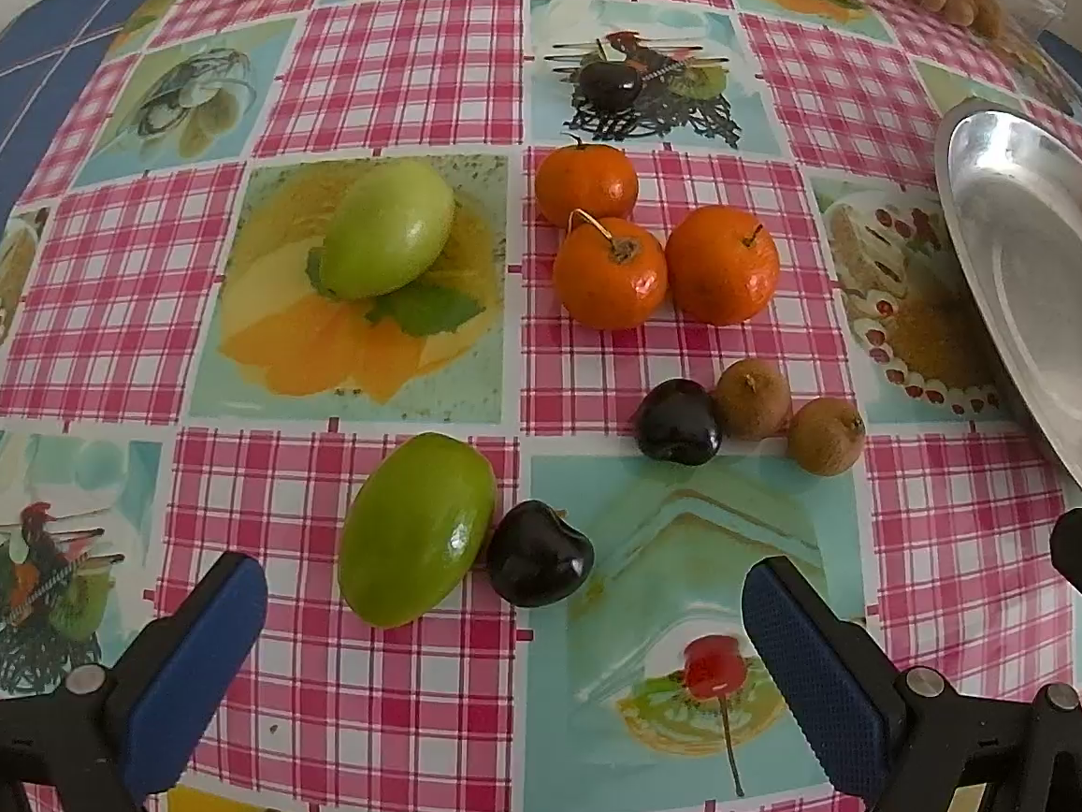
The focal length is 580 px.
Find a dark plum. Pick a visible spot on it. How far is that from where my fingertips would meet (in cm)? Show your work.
Where the fingertips would meet: at (499, 538), depth ≈ 13.1 cm
Dark plum: at (539, 555), depth ≈ 14.6 cm
Ahead = object depth - fingertip depth = 14.6 - 13.1 = 1.5 cm
Right of the fingertips ≈ 1.0 cm
Down from the fingertips ≈ 0.9 cm
Total distance = sqrt(ahead^2 + right^2 + down^2) = sqrt(1.5^2 + 1.0^2 + 0.9^2) = 2.0 cm
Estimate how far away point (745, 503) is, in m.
0.17
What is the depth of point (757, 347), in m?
0.19
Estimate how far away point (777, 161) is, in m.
0.22
